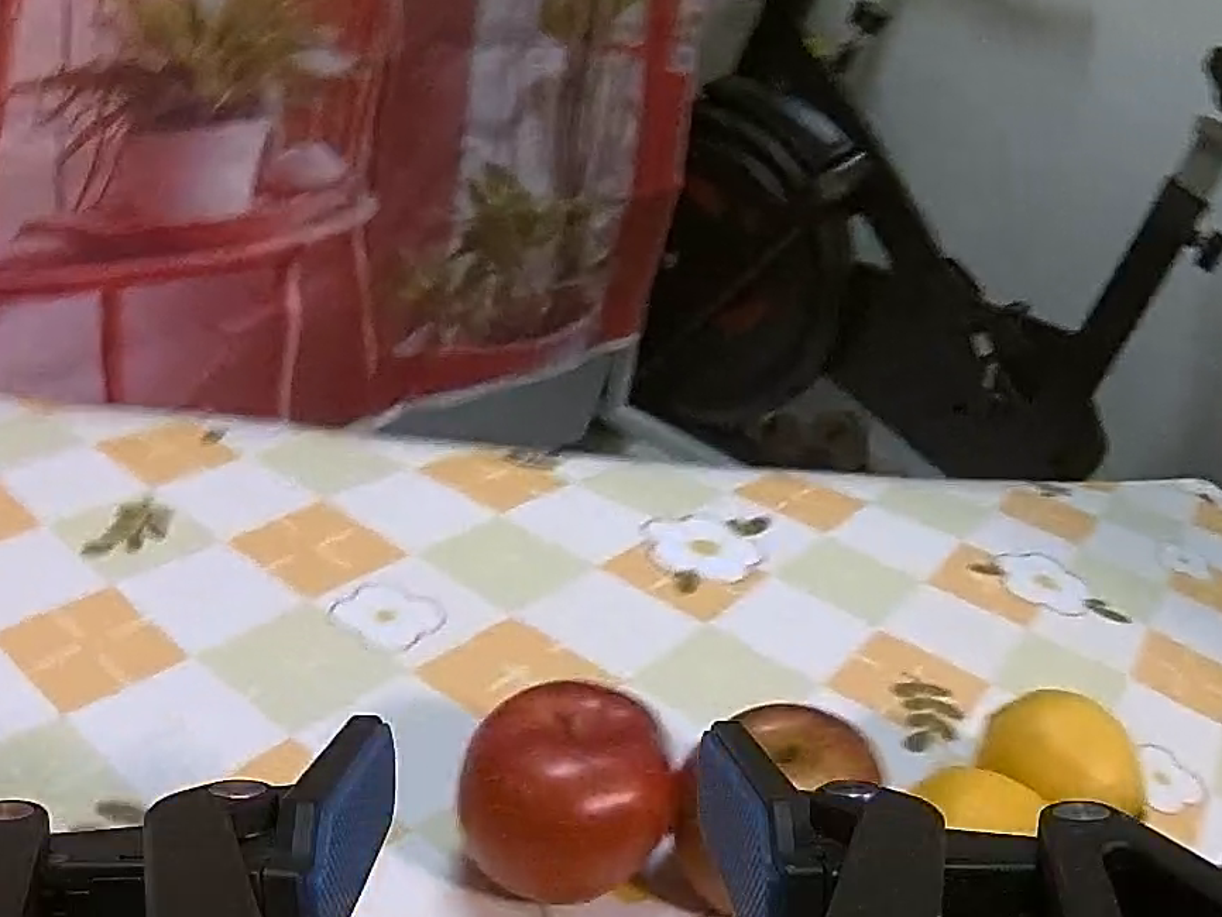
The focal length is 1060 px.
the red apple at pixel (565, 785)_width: 5.8 cm
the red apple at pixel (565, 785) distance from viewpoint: 26.9 cm
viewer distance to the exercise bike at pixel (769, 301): 142.7 cm
